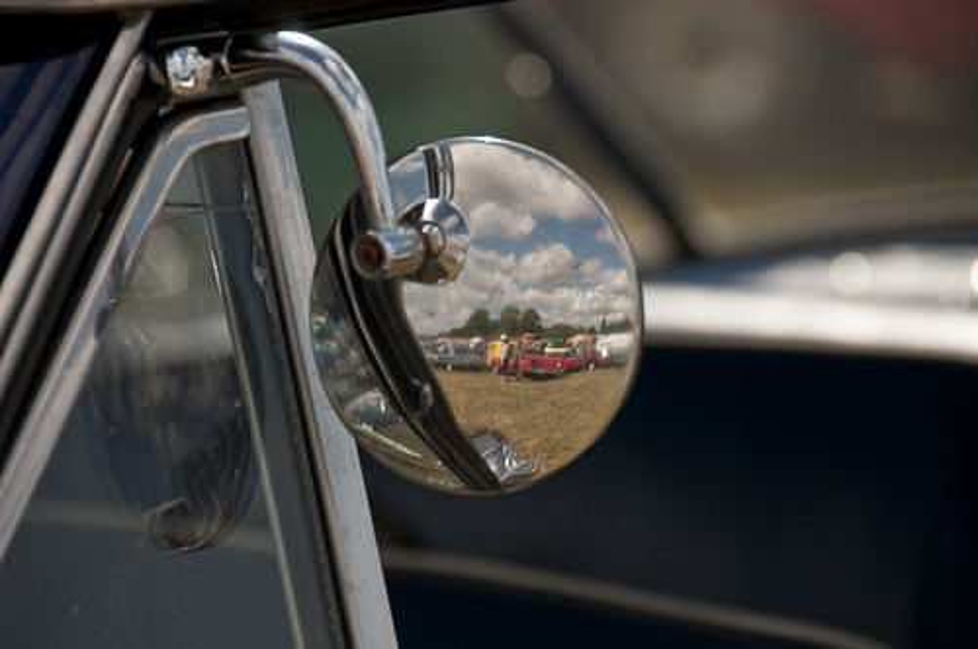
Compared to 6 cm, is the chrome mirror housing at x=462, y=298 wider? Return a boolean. True
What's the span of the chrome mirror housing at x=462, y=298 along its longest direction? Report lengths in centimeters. 17.5 cm.
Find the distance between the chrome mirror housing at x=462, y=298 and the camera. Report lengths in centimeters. 75.2 cm.
